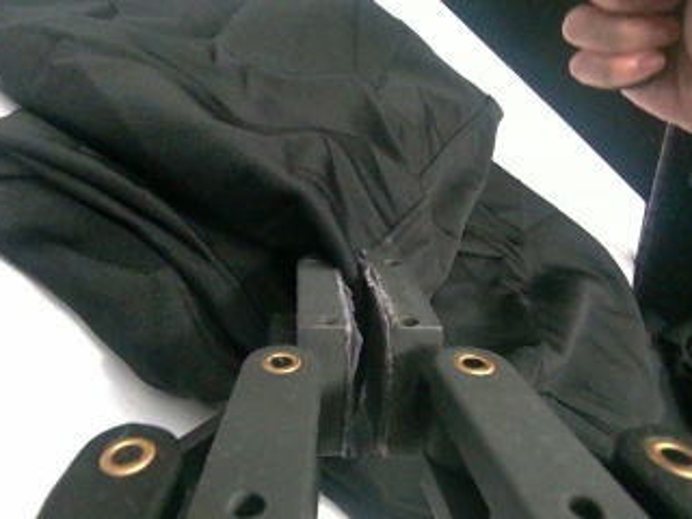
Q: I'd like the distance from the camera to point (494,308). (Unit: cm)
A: 17.5 cm
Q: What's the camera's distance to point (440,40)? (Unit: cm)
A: 34.2 cm
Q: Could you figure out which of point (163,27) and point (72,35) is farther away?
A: point (163,27)
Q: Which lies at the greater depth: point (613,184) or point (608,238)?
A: point (613,184)
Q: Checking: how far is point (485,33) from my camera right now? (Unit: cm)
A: 40.1 cm
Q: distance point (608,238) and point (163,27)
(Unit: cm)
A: 28.3 cm
